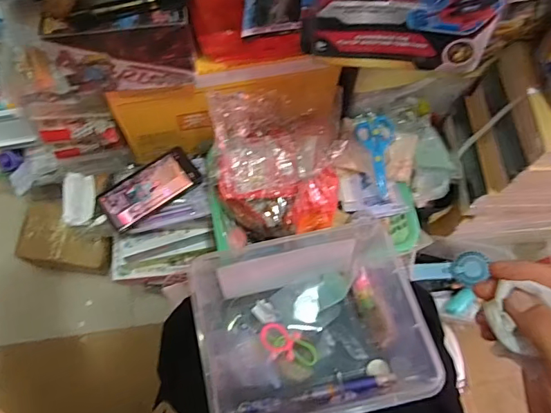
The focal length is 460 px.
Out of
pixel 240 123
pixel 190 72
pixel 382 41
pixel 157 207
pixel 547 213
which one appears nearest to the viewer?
pixel 382 41

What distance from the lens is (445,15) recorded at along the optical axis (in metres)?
0.38

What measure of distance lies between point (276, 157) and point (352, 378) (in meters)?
0.32

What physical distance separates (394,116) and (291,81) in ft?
0.67

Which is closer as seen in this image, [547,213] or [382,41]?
[382,41]

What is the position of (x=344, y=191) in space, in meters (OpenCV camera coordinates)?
(0.108, -0.024, 0.735)

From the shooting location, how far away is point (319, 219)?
663mm

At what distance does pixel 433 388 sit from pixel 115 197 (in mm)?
524

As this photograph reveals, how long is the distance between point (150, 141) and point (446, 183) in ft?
1.58

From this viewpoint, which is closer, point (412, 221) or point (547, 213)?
point (412, 221)

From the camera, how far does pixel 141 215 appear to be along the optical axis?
0.70m

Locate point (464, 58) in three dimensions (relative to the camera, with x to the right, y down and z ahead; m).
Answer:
(0.163, -0.129, 0.405)

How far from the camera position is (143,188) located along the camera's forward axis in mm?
718

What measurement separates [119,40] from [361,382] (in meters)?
0.45

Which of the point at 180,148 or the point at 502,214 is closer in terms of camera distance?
the point at 180,148

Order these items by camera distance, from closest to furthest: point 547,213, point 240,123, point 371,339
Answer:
1. point 371,339
2. point 240,123
3. point 547,213

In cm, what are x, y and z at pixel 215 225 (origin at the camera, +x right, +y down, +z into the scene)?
(-9.4, 2.9, 70.8)

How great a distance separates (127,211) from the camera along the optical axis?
0.70m

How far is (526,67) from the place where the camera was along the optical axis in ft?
2.05

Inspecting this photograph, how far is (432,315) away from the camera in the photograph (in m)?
0.54

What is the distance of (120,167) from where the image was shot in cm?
82.1

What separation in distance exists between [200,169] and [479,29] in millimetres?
481

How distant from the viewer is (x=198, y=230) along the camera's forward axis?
0.80 metres
